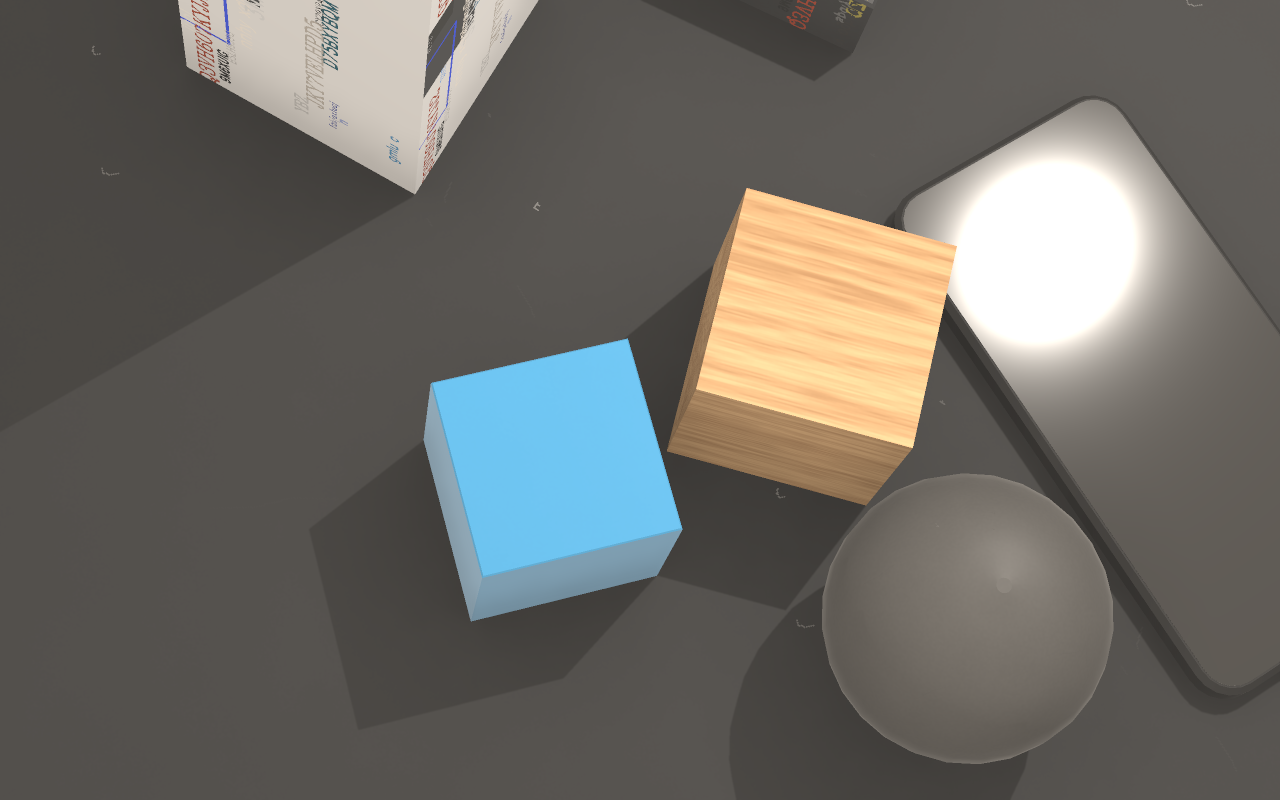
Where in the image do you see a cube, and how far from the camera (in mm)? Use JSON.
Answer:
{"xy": [813, 348], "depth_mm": 561}

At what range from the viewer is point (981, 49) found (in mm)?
647

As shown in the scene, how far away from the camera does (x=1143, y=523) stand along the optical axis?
0.604m

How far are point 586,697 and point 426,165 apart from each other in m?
0.138

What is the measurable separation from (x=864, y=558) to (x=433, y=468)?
10.9 cm

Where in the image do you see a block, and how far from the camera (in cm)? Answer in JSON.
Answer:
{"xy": [549, 478], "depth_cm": 54.9}

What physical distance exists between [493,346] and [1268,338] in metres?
0.197

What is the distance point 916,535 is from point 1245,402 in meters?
0.121

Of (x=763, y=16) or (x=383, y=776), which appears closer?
(x=383, y=776)

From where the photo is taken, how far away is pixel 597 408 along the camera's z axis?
1.822 ft

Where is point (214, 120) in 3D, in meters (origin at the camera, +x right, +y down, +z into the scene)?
(-0.107, -0.070, 0.615)

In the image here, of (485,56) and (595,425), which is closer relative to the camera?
(595,425)

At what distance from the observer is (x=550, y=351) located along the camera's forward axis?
60.7 centimetres

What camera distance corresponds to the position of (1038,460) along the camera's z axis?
2.015ft

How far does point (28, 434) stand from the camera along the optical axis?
585 millimetres

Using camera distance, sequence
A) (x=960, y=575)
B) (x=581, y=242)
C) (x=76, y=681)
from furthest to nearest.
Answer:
1. (x=581, y=242)
2. (x=76, y=681)
3. (x=960, y=575)

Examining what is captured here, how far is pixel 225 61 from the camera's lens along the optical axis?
60.1 cm

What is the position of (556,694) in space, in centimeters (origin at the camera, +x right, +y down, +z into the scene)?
(-2.0, 7.0, 58.2)

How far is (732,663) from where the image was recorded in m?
0.589
